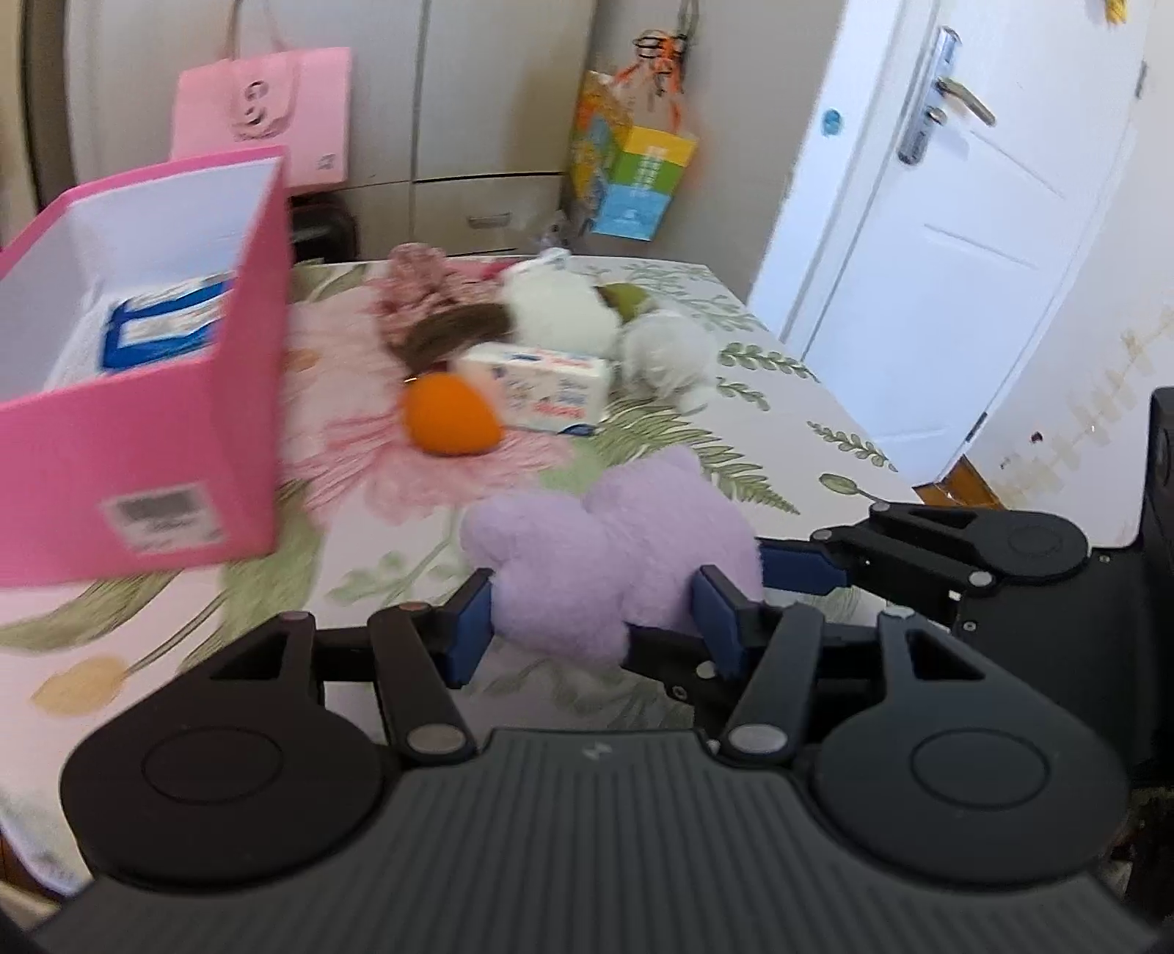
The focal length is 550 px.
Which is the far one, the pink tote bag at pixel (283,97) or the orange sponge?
The pink tote bag

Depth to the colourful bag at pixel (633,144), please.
Roughly 68.6 cm

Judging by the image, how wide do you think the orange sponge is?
Roughly 4.5 cm

